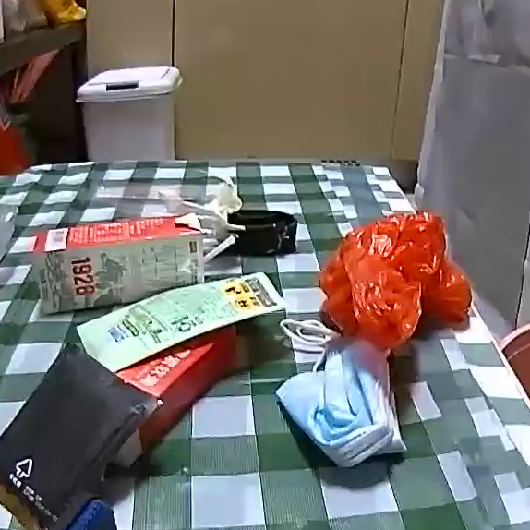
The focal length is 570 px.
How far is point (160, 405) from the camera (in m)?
0.247
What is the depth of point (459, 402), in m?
0.315
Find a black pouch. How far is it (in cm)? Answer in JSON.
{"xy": [49, 460], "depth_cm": 23.1}
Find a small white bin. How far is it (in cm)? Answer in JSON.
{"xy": [131, 102], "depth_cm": 96.9}
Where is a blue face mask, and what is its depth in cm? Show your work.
Pixel: (342, 402)
Edge pixels: (287, 414), (390, 394)
Size in the image = √((390 − 287)² + (414 − 394)²) = 105 px
Actual size ≈ 5.3 cm
Distance from the camera = focal length × actual size / size in the image = 570 × 5.3 / 105 = 28.8 cm
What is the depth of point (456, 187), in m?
1.107
